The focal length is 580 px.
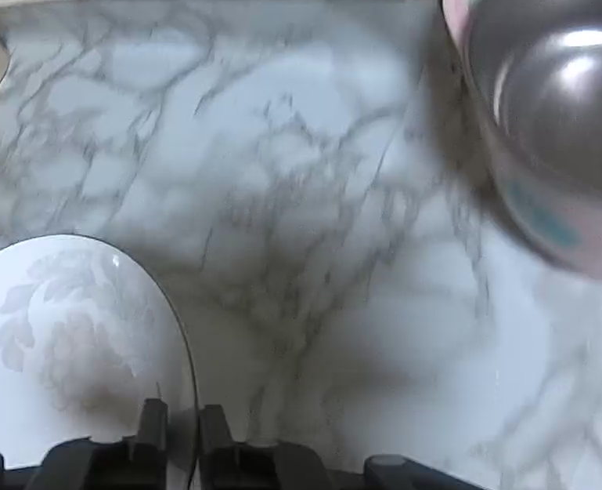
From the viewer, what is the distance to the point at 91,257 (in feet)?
0.607

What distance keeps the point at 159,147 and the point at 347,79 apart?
118 millimetres

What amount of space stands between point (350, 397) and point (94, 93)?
0.952 feet

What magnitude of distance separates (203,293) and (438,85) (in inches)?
6.25

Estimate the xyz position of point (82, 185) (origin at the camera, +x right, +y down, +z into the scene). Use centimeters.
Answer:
(-13.6, -3.9, 34.9)

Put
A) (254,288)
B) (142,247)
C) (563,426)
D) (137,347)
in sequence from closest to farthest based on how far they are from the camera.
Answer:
(137,347) < (563,426) < (254,288) < (142,247)

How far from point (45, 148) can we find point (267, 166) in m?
0.185

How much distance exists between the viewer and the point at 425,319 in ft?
0.767

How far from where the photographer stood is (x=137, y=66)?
0.389 m

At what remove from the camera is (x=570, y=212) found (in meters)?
0.169

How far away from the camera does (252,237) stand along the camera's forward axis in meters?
0.283

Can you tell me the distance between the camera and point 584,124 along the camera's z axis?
0.719ft

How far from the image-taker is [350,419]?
0.224 metres

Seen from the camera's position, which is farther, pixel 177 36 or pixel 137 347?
pixel 177 36

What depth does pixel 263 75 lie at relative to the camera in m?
0.337

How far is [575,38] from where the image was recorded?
220mm

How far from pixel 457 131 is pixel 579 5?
87 millimetres

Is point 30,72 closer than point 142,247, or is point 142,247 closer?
point 142,247

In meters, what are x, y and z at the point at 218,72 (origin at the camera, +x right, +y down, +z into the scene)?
(-0.049, -0.108, 0.353)

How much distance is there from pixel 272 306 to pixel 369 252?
0.050m

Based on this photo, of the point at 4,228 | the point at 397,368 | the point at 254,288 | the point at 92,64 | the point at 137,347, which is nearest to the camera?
the point at 137,347

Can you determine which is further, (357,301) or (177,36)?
(177,36)

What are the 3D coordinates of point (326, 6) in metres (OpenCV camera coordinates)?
(0.017, -0.123, 0.286)
